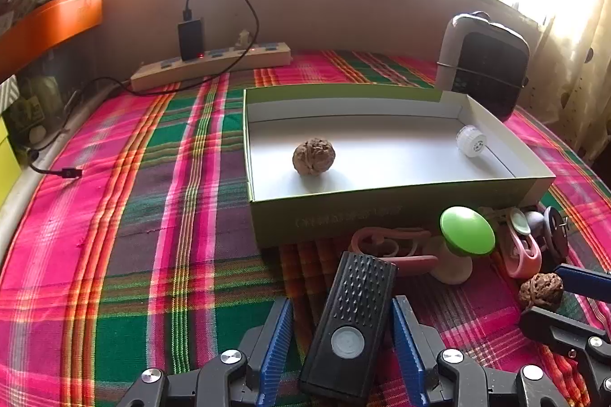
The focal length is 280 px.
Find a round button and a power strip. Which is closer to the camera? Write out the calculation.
Round button: at (346, 342), depth ≈ 10.0 cm
Power strip: at (166, 71), depth ≈ 30.0 cm
Depths: 10.0 < 30.0
Closer: round button
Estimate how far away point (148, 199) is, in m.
0.16
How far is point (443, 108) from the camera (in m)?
0.28
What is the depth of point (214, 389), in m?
0.06
